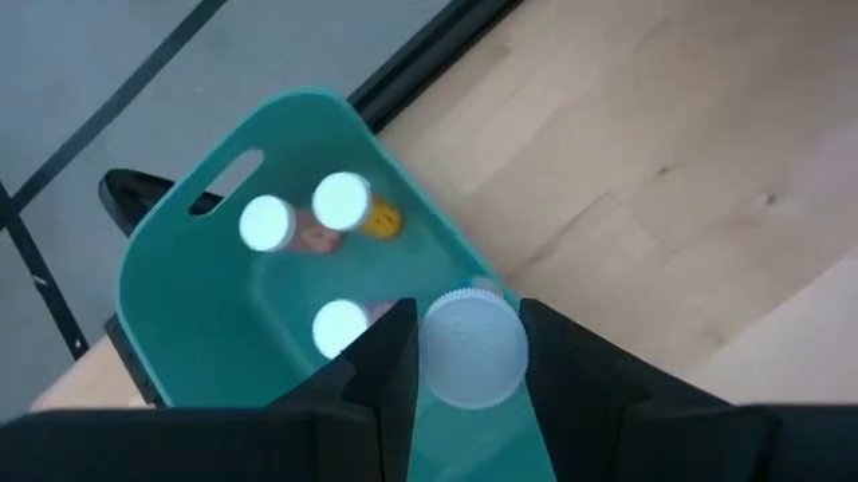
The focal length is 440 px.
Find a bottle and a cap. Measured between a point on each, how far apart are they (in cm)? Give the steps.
Bottle: pixel (278, 226), depth ≈ 19.7 cm
Cap: pixel (343, 194), depth ≈ 19.1 cm
Difference across the image ≈ 3.4 cm
Depth difference = 19.7 − 19.1 = 0.6 cm
Distance = √(difference across the image² + depth difference²) = √(3.4² + 0.6²) = 3.5 cm
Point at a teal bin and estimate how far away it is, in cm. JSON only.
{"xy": [221, 301], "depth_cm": 24.5}
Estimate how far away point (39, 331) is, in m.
1.391
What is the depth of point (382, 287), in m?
0.250
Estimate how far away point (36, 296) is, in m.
1.408
